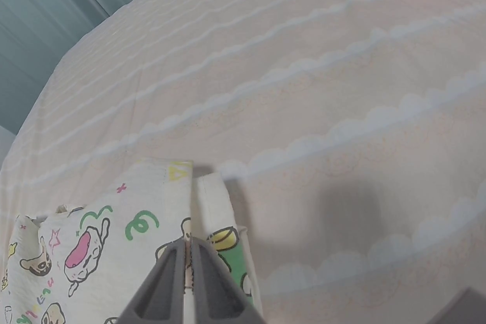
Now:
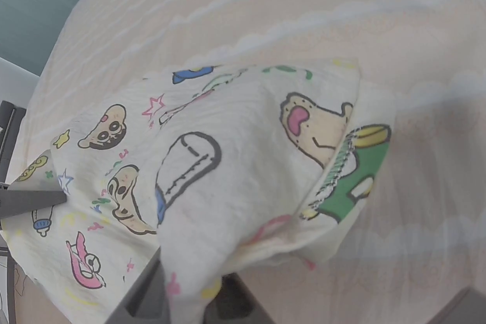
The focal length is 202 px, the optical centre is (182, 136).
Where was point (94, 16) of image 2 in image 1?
[118, 51]
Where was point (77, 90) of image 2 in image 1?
[141, 140]
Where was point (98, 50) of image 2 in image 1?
[169, 78]
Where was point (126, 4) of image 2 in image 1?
[195, 26]
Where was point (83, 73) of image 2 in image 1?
[146, 112]
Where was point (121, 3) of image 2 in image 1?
[180, 27]
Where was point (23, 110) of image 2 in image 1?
out of view
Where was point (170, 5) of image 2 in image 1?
[330, 18]
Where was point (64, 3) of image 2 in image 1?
[52, 53]
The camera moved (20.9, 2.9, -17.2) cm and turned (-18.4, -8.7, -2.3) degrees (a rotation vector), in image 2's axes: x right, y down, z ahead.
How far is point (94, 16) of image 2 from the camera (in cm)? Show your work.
In image 1: (118, 51)
Lens distortion: too large to triangulate
Depth ~ 57.7 cm
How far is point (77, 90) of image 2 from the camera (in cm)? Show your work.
In image 1: (141, 140)
Lens distortion: too large to triangulate
Depth ~ 38.8 cm
